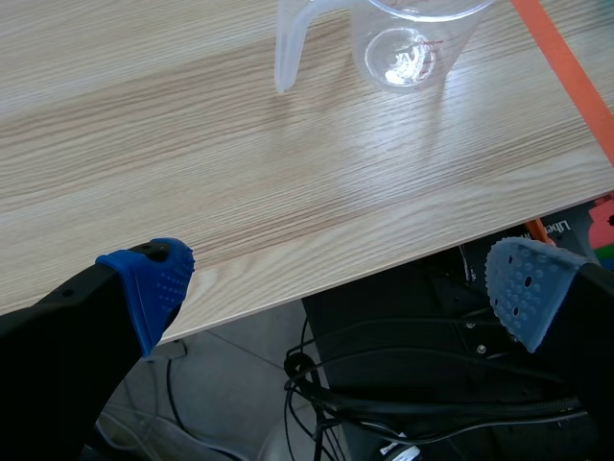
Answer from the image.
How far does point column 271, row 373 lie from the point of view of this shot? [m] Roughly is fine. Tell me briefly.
The camera is separated from point column 271, row 373 by 0.92 m.
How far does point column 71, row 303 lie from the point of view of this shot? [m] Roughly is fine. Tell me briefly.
The camera is separated from point column 71, row 303 by 0.07 m.
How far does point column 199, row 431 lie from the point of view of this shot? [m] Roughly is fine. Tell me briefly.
The camera is separated from point column 199, row 431 by 0.89 m.
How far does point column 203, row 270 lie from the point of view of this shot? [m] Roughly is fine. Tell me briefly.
The camera is separated from point column 203, row 270 by 0.25 m.
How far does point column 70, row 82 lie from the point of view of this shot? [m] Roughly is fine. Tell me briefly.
The camera is separated from point column 70, row 82 by 0.30 m.
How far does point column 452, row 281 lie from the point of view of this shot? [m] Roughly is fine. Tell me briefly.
The camera is separated from point column 452, row 281 by 0.45 m.
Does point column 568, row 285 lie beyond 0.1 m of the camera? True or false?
false
